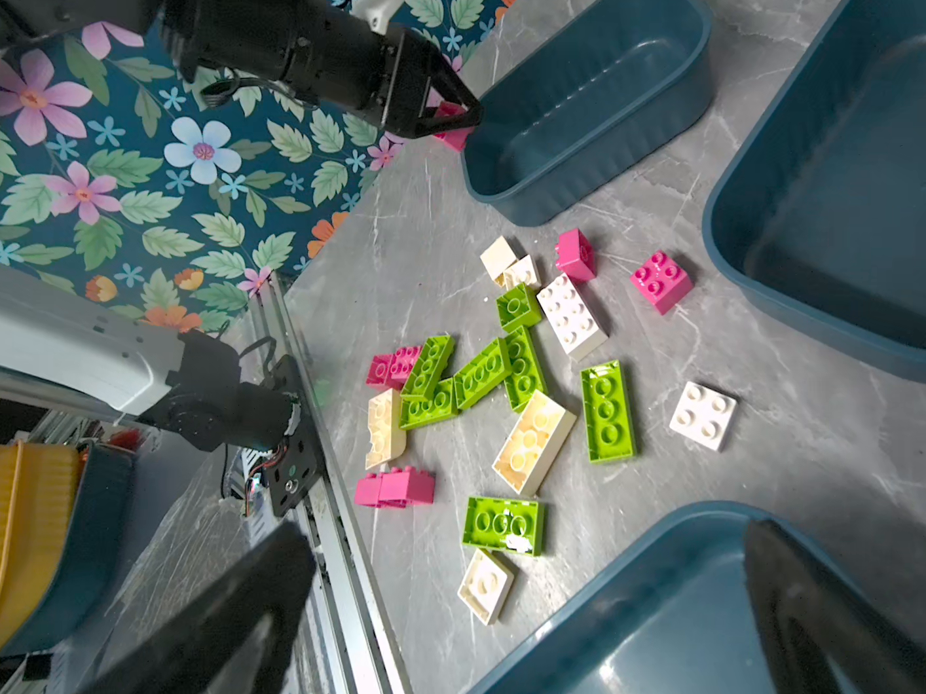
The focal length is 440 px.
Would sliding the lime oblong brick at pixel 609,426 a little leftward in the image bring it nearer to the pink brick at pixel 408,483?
yes

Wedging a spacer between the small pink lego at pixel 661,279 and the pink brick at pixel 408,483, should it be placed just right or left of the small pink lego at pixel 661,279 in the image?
left

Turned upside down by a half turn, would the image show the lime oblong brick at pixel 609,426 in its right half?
no

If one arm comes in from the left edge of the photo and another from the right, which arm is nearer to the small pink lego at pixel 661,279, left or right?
right

